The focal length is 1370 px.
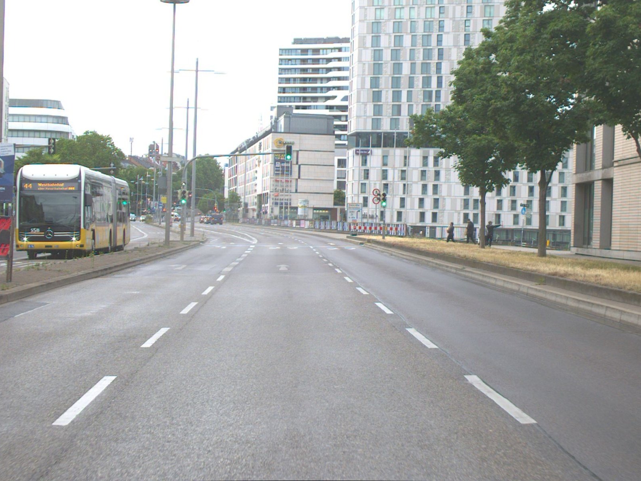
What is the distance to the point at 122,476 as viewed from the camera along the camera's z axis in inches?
325

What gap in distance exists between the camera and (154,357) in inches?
615

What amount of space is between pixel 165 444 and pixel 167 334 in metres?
9.45

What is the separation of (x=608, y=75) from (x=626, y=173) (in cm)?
2634

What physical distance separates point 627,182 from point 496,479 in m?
54.0

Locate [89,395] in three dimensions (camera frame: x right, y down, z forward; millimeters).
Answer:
(-2033, 1348, 12042)

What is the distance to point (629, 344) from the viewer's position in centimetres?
1819

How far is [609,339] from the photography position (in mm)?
18700

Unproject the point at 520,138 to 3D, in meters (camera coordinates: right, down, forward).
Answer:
(7.78, -3.95, 53.43)

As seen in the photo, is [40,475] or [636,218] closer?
[40,475]

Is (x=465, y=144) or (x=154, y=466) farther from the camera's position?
(x=465, y=144)

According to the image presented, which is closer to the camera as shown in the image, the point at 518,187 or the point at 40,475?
the point at 40,475

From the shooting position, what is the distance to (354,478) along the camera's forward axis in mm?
8271

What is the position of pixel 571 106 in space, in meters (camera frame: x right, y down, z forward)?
(9.28, -4.90, 50.81)

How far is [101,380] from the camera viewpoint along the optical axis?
13.1 m

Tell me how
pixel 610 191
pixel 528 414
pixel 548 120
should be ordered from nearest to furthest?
pixel 528 414 < pixel 548 120 < pixel 610 191

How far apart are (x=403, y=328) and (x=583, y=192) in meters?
50.7

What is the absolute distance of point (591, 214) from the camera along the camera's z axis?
68916 millimetres

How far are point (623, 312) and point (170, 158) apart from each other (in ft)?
155

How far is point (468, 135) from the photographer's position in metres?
65.1

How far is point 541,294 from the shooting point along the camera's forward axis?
28.0m

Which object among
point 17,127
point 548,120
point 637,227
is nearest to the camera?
point 17,127

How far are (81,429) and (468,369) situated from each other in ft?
18.3
